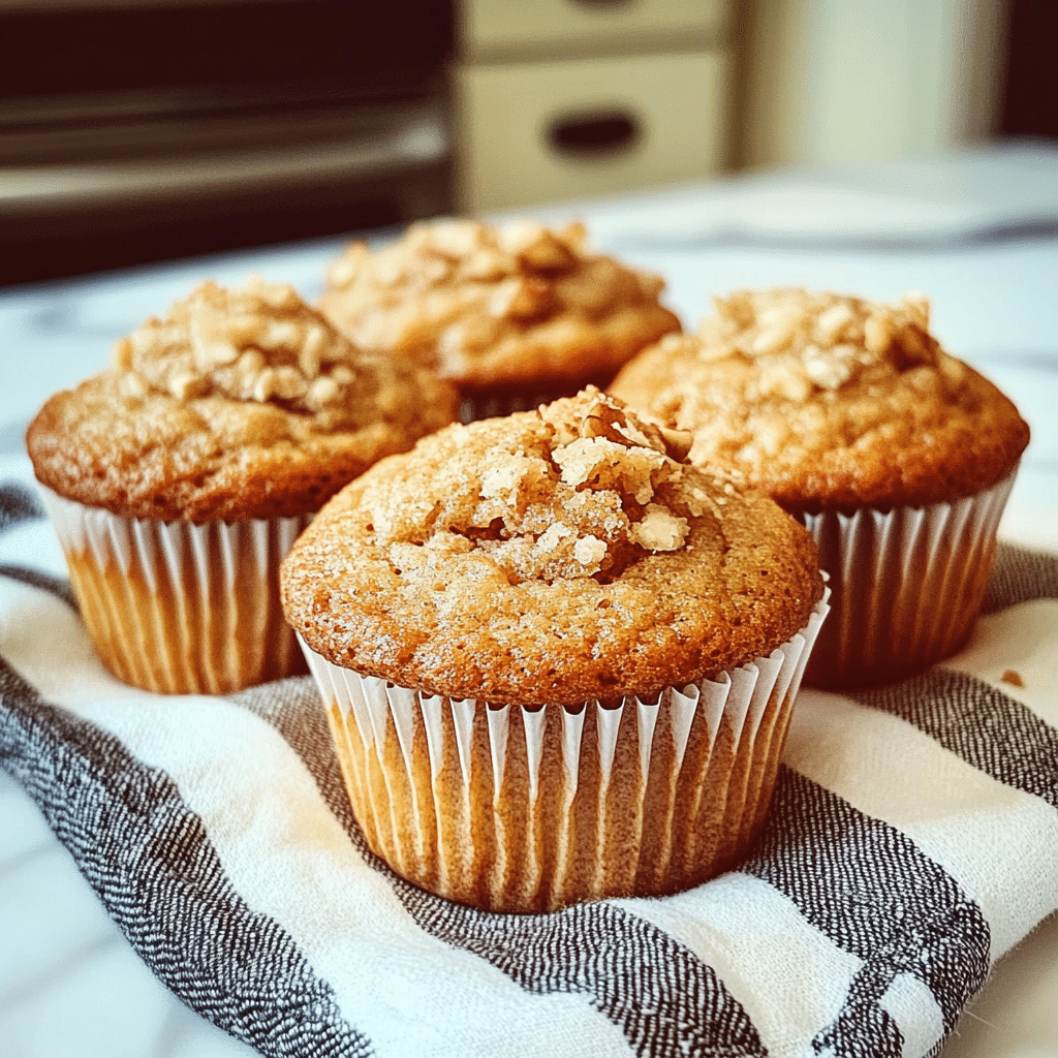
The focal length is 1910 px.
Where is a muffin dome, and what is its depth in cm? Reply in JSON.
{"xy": [548, 563], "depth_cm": 26.4}
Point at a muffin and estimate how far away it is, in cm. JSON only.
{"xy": [556, 655], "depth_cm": 25.3}
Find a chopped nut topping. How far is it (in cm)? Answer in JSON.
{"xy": [556, 495], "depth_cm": 26.8}
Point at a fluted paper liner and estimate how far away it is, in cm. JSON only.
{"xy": [564, 784], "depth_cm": 26.6}
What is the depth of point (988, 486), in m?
0.32
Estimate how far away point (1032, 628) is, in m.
0.32
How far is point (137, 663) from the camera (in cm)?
32.6
